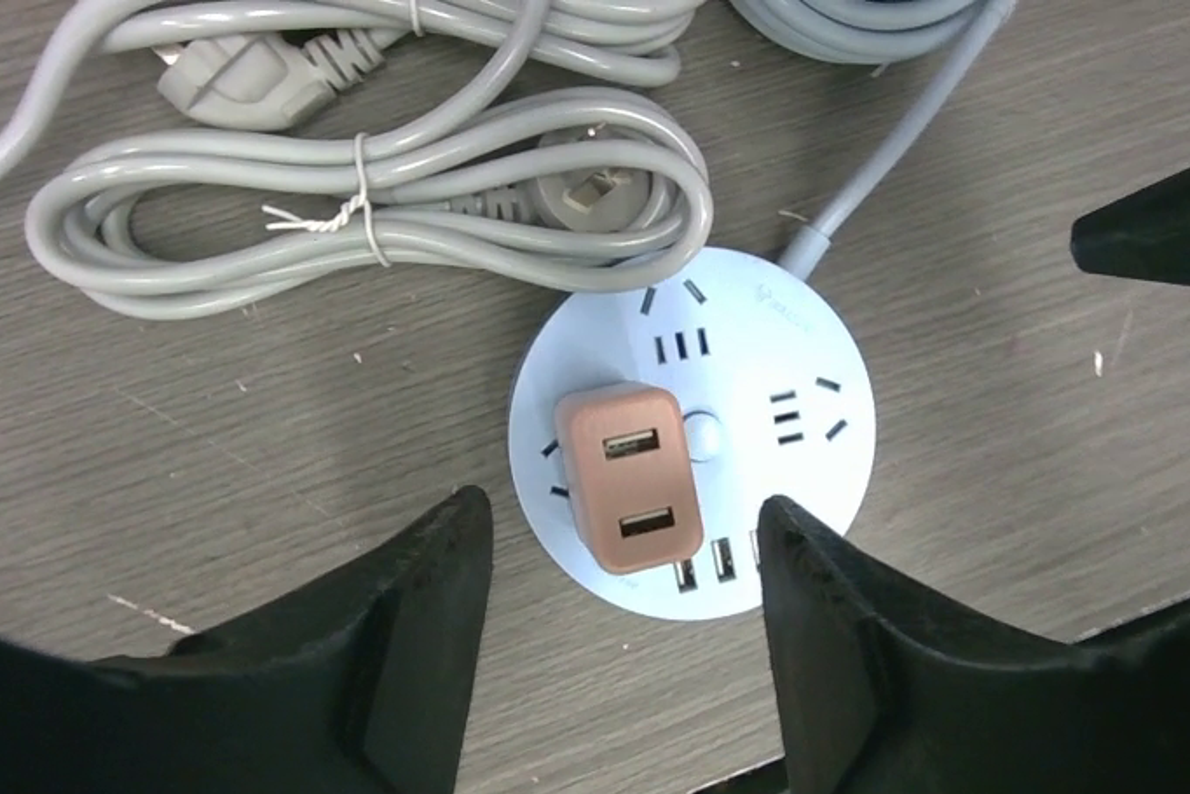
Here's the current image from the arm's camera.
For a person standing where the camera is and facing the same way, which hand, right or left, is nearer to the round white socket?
Right.

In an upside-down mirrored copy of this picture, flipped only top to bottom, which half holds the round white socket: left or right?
Right.

